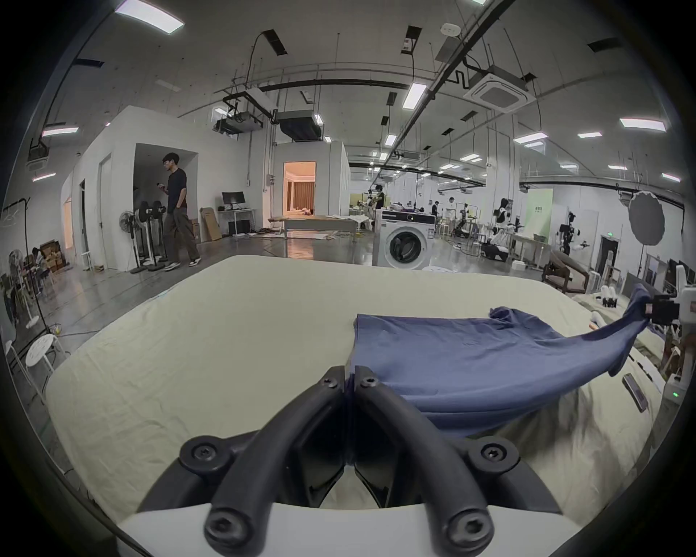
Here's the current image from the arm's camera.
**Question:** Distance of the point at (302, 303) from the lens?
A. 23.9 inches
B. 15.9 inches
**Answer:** A

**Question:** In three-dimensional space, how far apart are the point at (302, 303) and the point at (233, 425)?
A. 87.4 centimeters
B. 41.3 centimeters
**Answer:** B

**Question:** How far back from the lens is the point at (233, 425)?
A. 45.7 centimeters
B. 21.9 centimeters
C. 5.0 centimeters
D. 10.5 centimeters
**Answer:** B

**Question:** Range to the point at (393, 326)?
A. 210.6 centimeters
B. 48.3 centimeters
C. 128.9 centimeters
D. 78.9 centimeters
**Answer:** B

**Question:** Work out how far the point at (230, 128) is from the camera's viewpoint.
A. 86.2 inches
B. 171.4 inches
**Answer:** B

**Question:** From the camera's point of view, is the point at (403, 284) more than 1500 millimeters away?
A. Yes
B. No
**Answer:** B

